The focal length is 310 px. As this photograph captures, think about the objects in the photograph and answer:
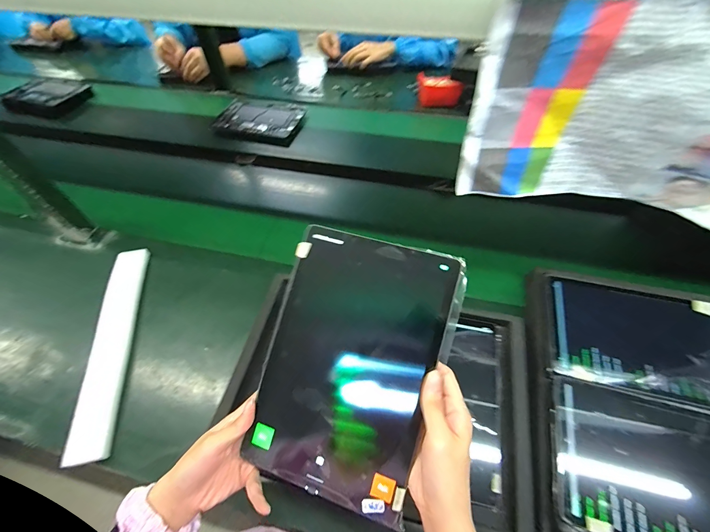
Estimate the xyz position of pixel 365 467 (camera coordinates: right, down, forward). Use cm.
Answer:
(1.0, 18.9, 29.5)

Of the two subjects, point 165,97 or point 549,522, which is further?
point 165,97

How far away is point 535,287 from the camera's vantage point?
0.59 metres

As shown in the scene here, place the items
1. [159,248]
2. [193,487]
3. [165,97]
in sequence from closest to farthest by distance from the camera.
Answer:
[193,487] < [159,248] < [165,97]

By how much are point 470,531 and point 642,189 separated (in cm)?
39.8

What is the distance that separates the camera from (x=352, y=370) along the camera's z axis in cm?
31.2

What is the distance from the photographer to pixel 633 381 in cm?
44.5

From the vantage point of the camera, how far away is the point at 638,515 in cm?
35.7

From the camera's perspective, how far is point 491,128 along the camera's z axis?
33.1 cm

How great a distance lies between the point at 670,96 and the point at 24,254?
1.00 m

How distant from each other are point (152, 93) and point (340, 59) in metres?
0.66

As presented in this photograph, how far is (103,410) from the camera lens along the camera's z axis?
0.45 m

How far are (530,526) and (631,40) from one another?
0.51 meters

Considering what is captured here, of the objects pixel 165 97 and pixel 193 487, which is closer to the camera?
pixel 193 487

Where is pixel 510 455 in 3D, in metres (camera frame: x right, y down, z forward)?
(0.209, 0.254, 0.420)

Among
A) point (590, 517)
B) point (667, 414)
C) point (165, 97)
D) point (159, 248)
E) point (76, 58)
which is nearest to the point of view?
point (590, 517)

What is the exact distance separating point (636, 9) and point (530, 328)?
45.6 centimetres

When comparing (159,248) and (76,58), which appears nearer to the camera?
(159,248)

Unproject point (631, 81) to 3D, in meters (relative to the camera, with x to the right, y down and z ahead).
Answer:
(0.241, -0.161, 0.273)

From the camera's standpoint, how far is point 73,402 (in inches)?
17.87

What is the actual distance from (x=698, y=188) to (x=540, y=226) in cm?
51.3

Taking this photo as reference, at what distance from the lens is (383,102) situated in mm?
1055

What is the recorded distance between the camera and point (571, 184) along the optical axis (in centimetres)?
37.9
